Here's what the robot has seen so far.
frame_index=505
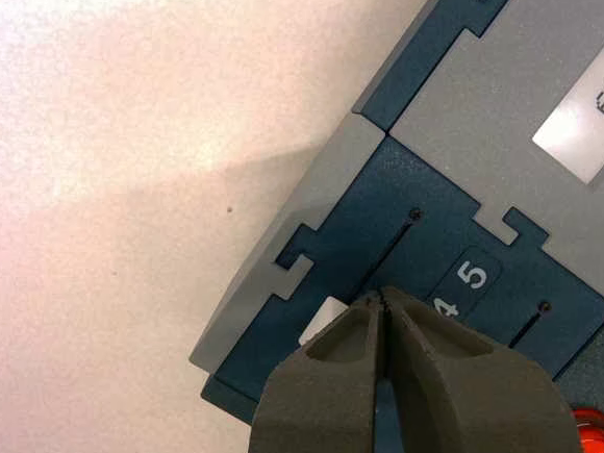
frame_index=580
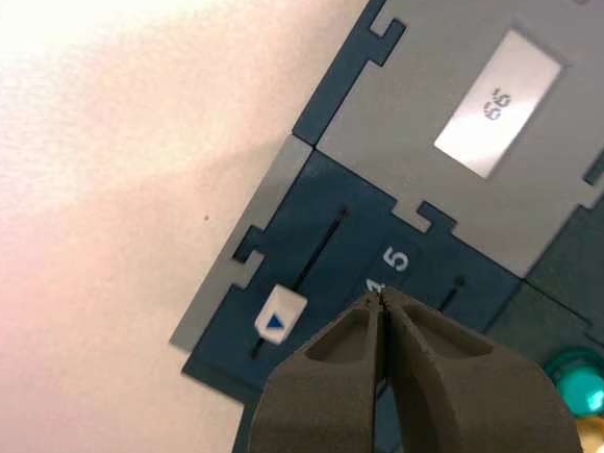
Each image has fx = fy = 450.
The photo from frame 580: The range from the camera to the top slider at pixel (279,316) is 17 centimetres.
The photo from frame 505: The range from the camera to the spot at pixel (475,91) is 13 centimetres.
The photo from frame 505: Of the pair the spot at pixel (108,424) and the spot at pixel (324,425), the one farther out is the spot at pixel (108,424).
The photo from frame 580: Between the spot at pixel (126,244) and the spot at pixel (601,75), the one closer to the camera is the spot at pixel (601,75).
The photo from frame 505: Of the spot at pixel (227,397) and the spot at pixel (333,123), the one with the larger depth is the spot at pixel (333,123).
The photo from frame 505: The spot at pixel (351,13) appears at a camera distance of 21 centimetres.
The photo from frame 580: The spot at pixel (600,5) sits 15 centimetres from the camera.
